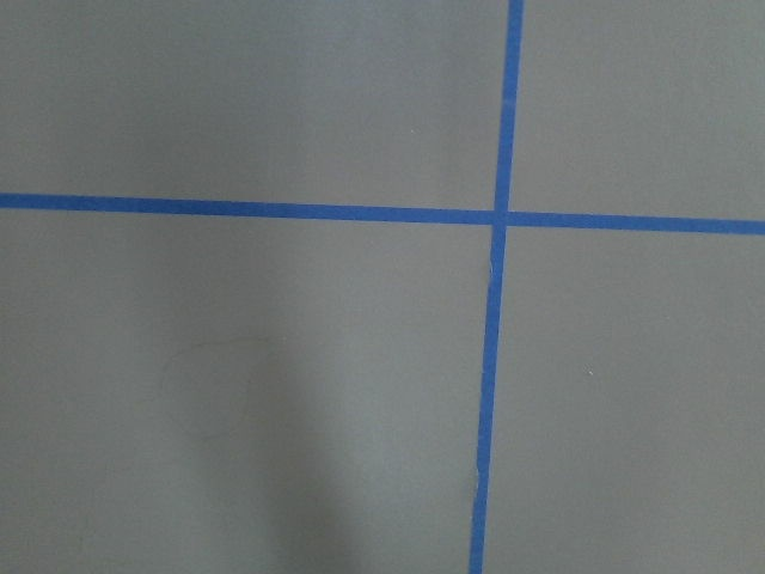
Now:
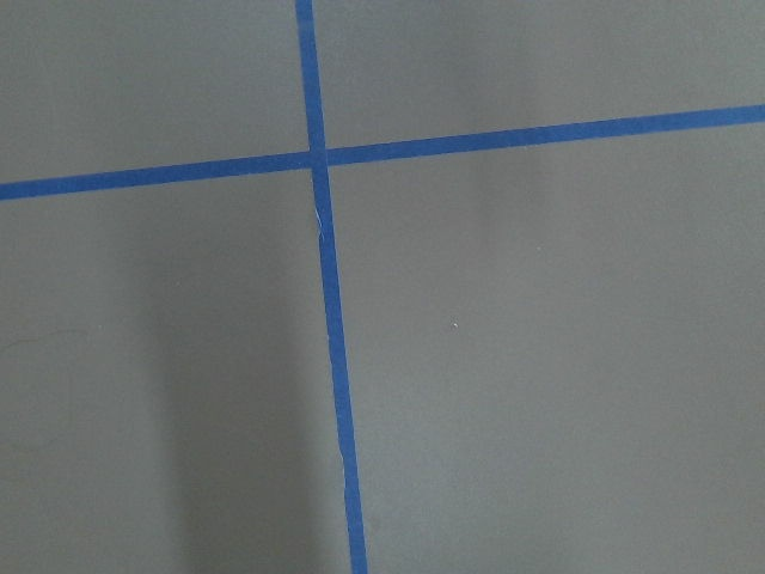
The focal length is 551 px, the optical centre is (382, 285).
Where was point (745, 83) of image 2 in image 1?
out of view
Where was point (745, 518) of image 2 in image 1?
out of view
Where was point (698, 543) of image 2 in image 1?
[727, 541]
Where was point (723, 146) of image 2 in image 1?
out of view
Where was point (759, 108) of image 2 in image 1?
out of view
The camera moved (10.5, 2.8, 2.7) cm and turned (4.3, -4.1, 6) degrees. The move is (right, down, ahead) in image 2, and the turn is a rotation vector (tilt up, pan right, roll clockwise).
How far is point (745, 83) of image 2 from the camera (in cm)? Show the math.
Match in image 1: out of view, so can't triangulate
Depth by eye ≈ 33.0 cm
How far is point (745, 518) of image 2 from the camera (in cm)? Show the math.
Match in image 1: out of view, so can't triangulate
Depth by eye ≈ 34.6 cm
